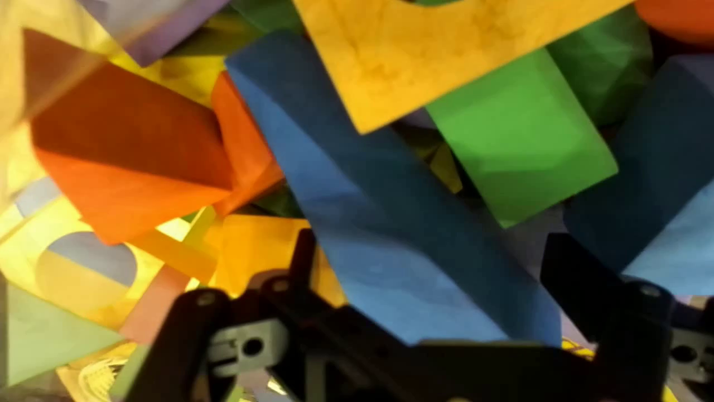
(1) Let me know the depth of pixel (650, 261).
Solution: I'd say 13 cm.
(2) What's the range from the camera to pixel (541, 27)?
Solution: The depth is 9 cm.
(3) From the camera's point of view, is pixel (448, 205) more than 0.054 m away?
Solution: Yes.
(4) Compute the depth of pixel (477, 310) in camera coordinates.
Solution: The camera is 12 cm from pixel (477, 310).
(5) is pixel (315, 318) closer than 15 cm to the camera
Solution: Yes.
